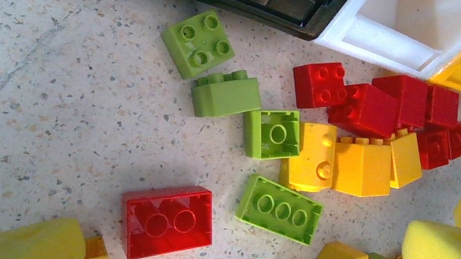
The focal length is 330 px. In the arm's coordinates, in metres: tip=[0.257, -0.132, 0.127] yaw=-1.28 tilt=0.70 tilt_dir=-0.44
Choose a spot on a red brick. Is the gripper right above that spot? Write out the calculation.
Red brick: pixel (168, 221)
Where the gripper would land: (146, 177)
Gap right in the image ~ 0.008 m
Gap up in the image ~ -0.022 m
Image right, in the arm's axes = (cos(yaw), sin(yaw)) = (cos(-1.28), sin(-1.28)) = (0.287, -0.958)
Image up, in the arm's axes = (-sin(yaw), cos(yaw)) = (0.958, 0.287)
Move = gap right * image right + gap up * image up = 0.008 * (0.287, -0.958) + (-0.022) * (0.958, 0.287) = (-0.019, -0.014) m
New position = tip + move = (0.257, -0.132) + (-0.019, -0.014) = (0.238, -0.146) m
Length of the move = sqrt((-0.019)**2 + (-0.014)**2) = 0.024 m
Lined up (within 0.02 m)? 0.024 >= 0.02, so no
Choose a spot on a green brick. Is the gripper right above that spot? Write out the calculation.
Green brick: pixel (279, 209)
Where the gripper would land: (146, 177)
Gap right in the image ~ 0.092 m
Gap up in the image ~ -0.028 m
Image right, in the arm's axes = (cos(yaw), sin(yaw)) = (cos(-1.28), sin(-1.28)) = (0.287, -0.958)
Image up, in the arm's axes = (-sin(yaw), cos(yaw)) = (0.958, 0.287)
Move = gap right * image right + gap up * image up = 0.092 * (0.287, -0.958) + (-0.028) * (0.958, 0.287) = (0.000, -0.096) m
New position = tip + move = (0.257, -0.132) + (0.000, -0.096) = (0.257, -0.228) m
Length of the move = sqrt(0.000**2 + (-0.096)**2) = 0.096 m
Lined up (within 0.02 m)? 0.096 >= 0.02, so no
